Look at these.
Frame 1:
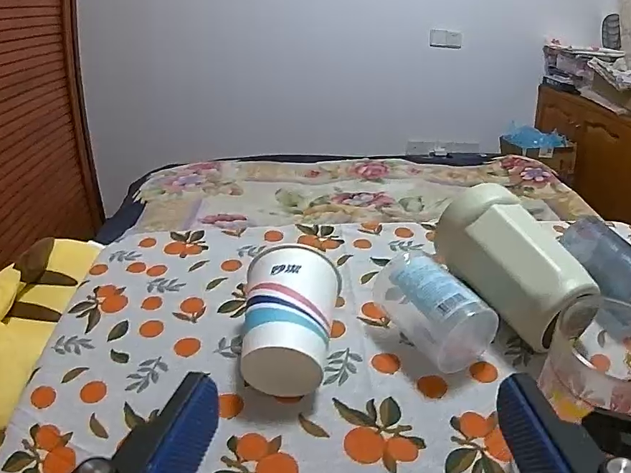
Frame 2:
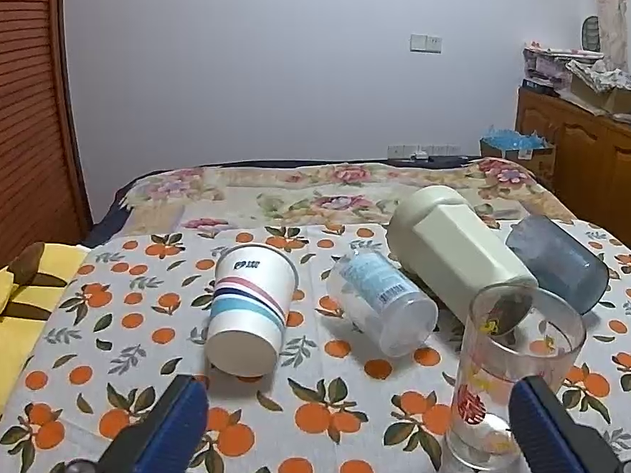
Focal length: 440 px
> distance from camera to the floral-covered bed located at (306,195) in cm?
130.4
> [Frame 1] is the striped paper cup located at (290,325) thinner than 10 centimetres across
yes
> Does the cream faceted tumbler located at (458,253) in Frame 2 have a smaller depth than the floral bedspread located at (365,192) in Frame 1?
yes
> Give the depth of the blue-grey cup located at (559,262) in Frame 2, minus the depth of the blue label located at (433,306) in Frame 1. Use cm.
9.4
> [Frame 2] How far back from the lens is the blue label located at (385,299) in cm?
31.7
